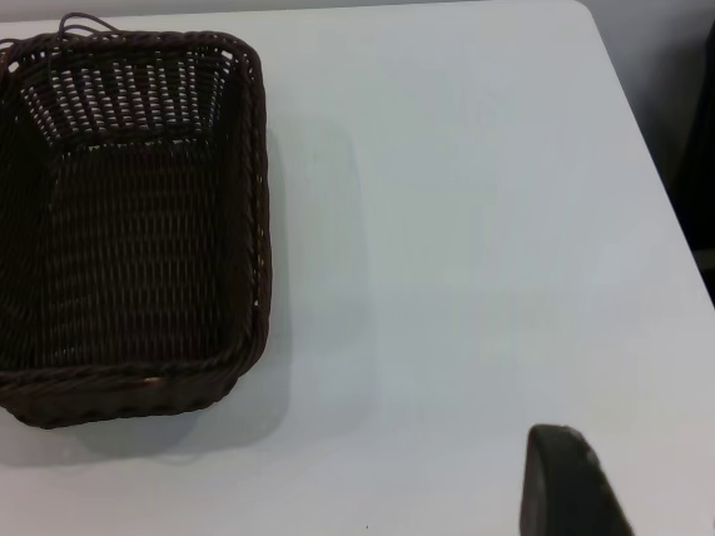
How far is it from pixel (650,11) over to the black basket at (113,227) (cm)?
61.4 cm
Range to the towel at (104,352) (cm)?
I don't see the towel anywhere in the frame.
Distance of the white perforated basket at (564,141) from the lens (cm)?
I don't see the white perforated basket anywhere in the frame.
